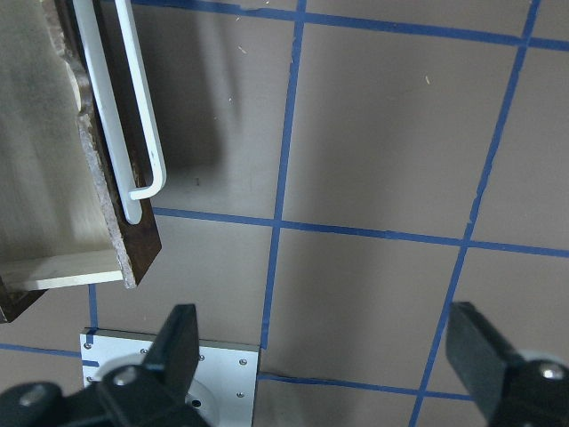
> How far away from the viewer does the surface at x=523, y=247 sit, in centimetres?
52.1 centimetres
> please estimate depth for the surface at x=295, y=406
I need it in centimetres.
62.4 centimetres
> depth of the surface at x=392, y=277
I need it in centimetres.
54.1 centimetres
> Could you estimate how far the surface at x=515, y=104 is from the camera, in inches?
18.0 inches
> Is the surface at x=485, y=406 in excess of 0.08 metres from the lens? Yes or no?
Yes
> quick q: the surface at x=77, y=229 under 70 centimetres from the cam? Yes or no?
Yes
